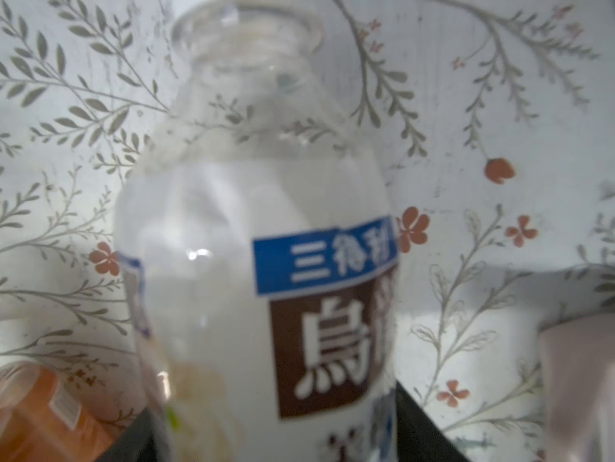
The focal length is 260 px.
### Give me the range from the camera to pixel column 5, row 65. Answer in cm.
8.5 centimeters.

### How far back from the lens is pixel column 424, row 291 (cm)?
11.7 centimeters.

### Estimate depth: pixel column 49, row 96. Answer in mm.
89 millimeters.

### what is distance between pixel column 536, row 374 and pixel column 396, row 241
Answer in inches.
3.6 inches.

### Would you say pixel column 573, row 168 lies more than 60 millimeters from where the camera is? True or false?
True.

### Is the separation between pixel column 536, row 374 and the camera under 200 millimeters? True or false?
True.

